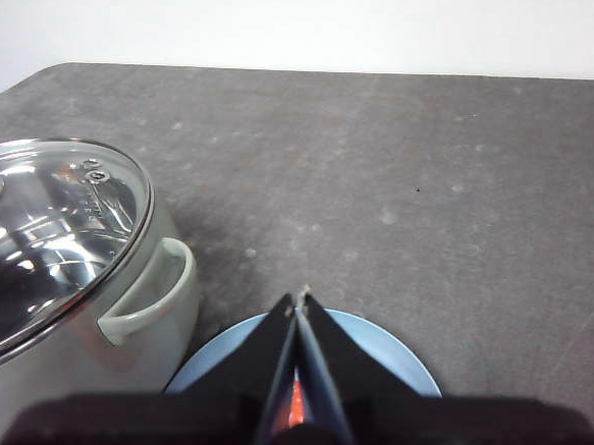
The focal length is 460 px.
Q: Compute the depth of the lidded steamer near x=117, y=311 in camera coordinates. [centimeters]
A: 27cm
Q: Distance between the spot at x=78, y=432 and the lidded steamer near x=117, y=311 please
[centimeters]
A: 24cm
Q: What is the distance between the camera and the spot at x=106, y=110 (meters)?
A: 0.76m
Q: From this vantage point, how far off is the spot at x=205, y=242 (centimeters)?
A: 48cm
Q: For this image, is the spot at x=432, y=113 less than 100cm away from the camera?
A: yes
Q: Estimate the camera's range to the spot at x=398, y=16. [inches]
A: 26in
